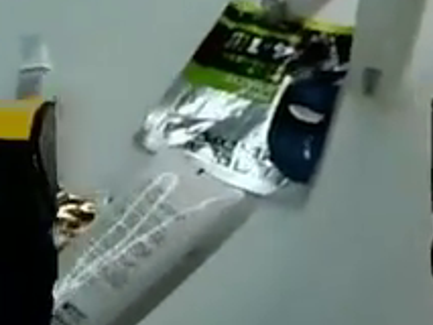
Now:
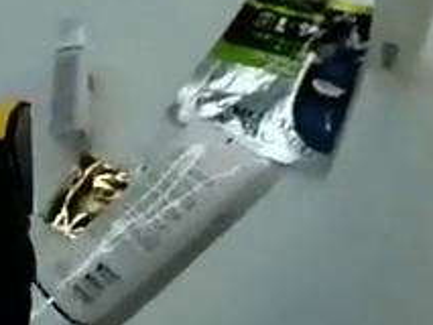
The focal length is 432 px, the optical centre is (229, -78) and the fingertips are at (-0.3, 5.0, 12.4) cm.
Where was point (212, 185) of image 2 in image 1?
[183, 219]
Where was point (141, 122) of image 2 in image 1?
[106, 150]
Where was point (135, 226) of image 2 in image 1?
[101, 263]
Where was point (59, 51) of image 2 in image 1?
[22, 73]
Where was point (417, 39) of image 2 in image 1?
[401, 63]
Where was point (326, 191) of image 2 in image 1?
[304, 222]
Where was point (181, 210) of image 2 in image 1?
[150, 245]
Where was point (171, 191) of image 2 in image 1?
[140, 226]
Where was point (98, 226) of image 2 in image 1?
[65, 260]
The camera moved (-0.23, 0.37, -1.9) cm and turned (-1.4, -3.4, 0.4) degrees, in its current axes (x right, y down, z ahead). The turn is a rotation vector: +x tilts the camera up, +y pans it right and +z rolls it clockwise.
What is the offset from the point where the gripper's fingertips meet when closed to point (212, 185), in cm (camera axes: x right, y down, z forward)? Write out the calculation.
Match in image 1: (183, 219)
Lens distortion: too large to triangulate
Estimated depth ~ 21.4 cm
Right of the camera ~ -1.0 cm
Down from the camera ~ 15.1 cm
From the fingertips = (right, down, depth) - fingertips = (-1.0, 15.1, 21.4) - (-0.3, 5.0, 12.4) = (-0.7, 10.1, 9.0) cm
Between the fingers? no
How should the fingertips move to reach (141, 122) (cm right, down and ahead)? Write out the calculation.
Match in image 1: (106, 150)
Lens distortion: too large to triangulate
Estimated depth ~ 28.0 cm
Right of the camera ~ -6.3 cm
Down from the camera ~ 14.3 cm
From the fingertips = (right, down, depth) - fingertips = (-6.3, 14.3, 28.0) - (-0.3, 5.0, 12.4) = (-6.0, 9.3, 15.6) cm
Between the fingers? no
